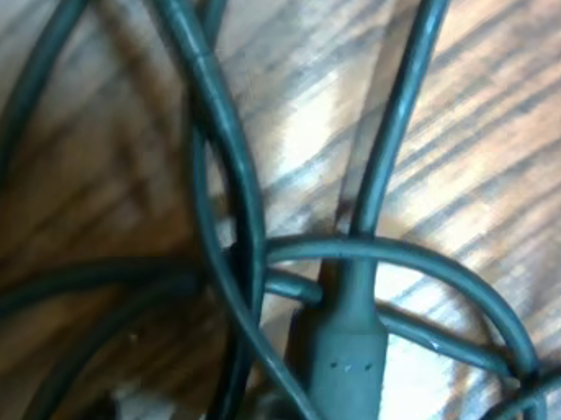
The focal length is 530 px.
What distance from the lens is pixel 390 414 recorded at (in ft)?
0.359

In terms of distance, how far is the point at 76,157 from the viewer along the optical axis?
0.079m

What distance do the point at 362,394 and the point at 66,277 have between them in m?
0.056

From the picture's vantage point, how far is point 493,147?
0.336ft

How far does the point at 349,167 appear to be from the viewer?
94 mm

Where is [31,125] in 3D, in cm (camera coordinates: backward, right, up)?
(-7.6, -3.7, 1.3)

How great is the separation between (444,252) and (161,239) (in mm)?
53

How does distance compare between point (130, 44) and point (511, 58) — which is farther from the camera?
point (511, 58)

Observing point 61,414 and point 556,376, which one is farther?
point 556,376

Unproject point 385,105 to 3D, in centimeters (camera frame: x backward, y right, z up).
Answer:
(-9.4, 1.7, 1.7)

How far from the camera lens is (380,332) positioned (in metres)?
0.097

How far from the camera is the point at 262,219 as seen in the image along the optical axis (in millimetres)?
88

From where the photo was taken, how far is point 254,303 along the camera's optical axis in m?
0.089

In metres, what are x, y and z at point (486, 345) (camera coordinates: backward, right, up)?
(-0.112, 0.041, -0.027)

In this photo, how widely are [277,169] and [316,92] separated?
0.54 inches

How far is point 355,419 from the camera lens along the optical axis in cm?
9.6

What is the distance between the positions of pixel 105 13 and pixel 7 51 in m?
0.015

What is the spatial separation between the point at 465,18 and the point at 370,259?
0.043 m

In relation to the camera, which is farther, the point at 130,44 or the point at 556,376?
the point at 556,376

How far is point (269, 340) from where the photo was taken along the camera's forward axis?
96mm

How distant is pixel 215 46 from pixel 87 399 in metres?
0.063
